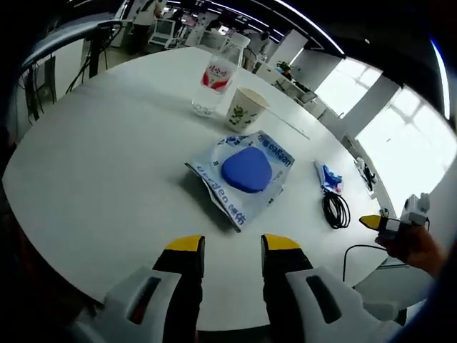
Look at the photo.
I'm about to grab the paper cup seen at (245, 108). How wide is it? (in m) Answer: 0.059 meters
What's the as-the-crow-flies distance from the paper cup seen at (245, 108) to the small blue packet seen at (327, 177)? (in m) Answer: approx 0.324 meters
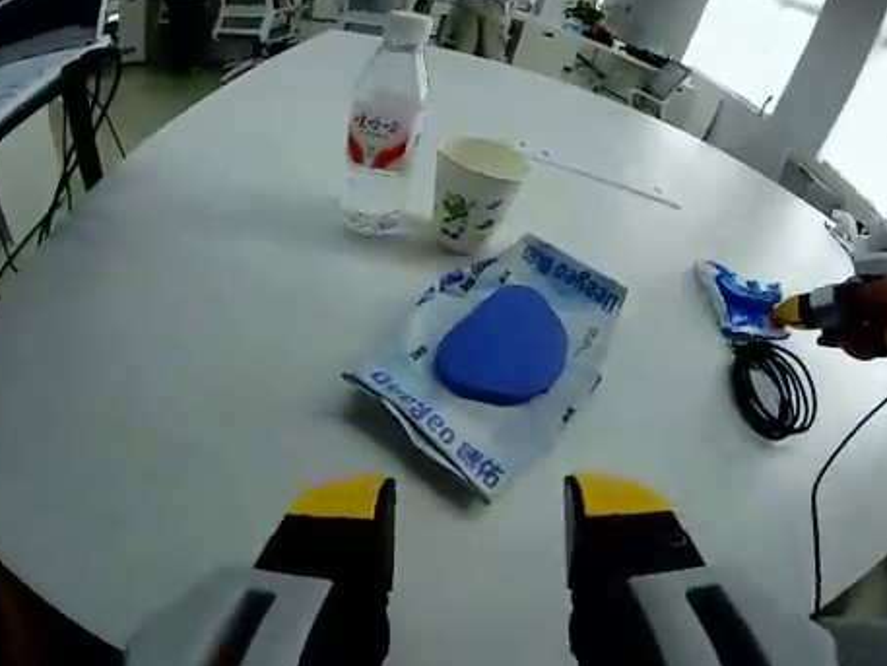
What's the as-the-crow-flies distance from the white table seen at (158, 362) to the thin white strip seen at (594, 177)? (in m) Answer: approx 0.547 meters
